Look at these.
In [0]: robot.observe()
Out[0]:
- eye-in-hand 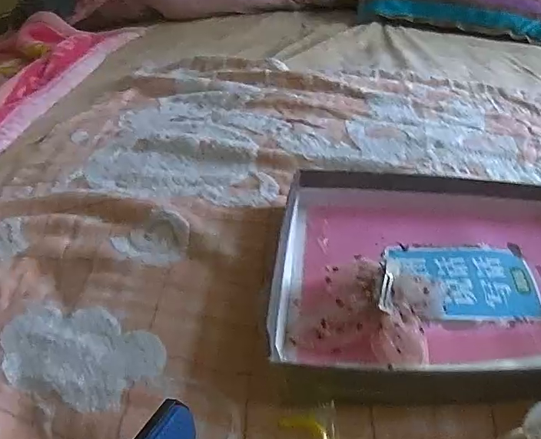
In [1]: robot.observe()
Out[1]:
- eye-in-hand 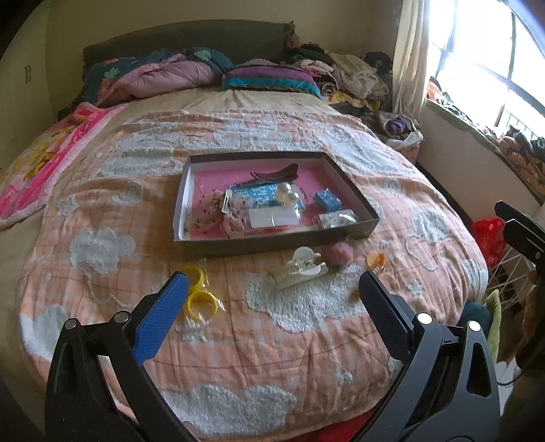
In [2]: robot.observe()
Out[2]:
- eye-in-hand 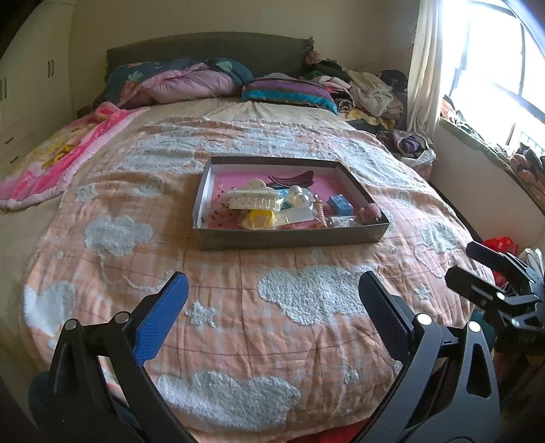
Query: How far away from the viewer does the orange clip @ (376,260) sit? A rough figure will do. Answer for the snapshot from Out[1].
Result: 285 millimeters
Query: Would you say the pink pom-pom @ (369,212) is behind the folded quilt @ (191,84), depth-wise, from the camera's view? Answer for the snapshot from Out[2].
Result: no
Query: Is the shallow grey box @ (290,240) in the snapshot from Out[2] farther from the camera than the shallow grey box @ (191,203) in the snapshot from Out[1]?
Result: no
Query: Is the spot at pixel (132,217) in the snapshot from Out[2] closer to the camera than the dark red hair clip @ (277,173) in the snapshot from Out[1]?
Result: yes
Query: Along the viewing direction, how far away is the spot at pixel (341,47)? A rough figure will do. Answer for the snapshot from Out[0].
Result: 940 millimeters
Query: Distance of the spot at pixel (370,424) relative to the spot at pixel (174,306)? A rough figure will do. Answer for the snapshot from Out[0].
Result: 167 millimeters
